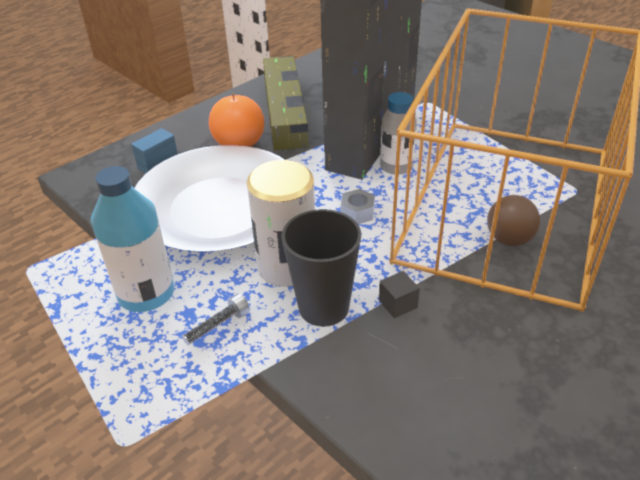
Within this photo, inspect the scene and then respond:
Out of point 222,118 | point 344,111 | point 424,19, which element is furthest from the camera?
point 424,19

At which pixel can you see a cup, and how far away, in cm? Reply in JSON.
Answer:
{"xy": [322, 277], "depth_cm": 59.9}

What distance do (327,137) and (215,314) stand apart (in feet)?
0.935

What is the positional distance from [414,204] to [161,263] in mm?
314

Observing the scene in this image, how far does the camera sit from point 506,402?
586mm

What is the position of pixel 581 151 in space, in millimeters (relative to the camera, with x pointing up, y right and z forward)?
(118, 347, 875)

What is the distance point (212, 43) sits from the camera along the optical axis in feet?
9.235

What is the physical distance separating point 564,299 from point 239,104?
46.5 cm

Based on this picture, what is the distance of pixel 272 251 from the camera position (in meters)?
0.665

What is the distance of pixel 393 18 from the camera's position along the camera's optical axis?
0.779 meters

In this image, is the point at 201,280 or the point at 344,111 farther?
the point at 344,111

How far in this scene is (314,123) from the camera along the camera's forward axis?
94.5 cm

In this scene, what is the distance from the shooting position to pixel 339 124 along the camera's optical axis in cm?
80.0

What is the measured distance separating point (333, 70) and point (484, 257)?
0.893 feet

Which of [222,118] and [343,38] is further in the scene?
[222,118]

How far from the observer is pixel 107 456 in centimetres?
136.0

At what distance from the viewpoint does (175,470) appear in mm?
1333

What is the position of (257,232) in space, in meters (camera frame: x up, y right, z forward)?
(0.008, -0.063, 0.661)

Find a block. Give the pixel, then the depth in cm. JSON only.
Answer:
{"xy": [154, 149], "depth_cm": 84.6}
